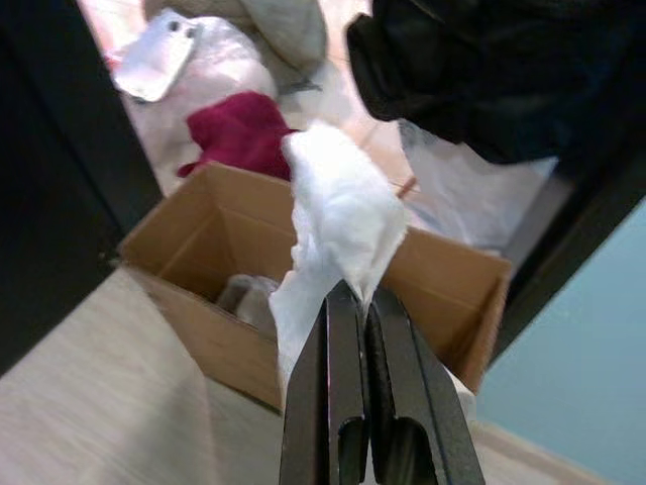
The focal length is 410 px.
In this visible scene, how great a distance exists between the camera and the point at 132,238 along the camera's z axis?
49.3 centimetres

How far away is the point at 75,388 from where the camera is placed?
2.563 feet

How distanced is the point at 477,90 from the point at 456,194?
236 millimetres

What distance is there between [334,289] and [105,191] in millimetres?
906

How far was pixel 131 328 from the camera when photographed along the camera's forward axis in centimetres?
85.3

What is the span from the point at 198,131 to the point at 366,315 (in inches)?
42.19

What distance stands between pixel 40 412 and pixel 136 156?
1.751ft

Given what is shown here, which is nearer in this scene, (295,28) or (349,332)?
(349,332)

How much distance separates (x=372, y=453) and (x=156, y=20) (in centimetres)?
129.6

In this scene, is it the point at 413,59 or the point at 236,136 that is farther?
the point at 236,136

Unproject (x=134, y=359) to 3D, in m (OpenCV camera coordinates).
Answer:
(-0.375, 0.242, 0.815)

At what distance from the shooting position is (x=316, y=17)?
1.243 metres

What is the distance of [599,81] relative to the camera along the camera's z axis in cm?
48.1

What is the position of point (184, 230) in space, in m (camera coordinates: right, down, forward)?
(-0.196, -0.009, 0.581)

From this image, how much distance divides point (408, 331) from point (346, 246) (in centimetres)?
2.8

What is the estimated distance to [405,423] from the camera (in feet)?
0.214

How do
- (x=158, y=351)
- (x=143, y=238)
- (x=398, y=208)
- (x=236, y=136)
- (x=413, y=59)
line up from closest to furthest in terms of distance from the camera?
(x=398, y=208) < (x=143, y=238) < (x=413, y=59) < (x=158, y=351) < (x=236, y=136)

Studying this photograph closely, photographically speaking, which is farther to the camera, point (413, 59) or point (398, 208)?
point (413, 59)

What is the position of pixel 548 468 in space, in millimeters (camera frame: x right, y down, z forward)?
(369, 377, 672)

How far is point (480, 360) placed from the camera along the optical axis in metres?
0.422

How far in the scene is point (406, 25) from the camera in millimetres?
640

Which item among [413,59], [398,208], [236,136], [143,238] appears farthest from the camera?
[236,136]

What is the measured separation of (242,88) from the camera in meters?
1.078
